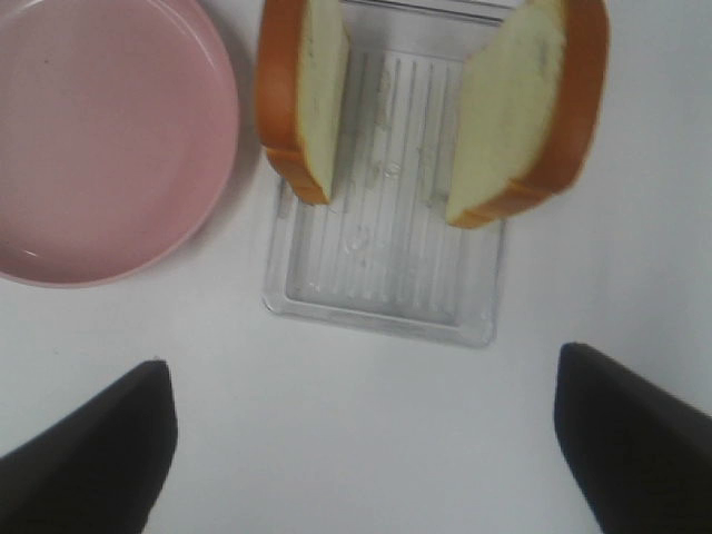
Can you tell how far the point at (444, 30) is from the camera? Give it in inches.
14.3 in

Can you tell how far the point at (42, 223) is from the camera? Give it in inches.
13.6 in

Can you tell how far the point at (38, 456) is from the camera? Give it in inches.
3.2 in

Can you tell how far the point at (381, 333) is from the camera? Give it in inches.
13.8 in

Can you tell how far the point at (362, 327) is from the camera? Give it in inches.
13.8 in

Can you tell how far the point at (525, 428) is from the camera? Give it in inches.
13.8 in

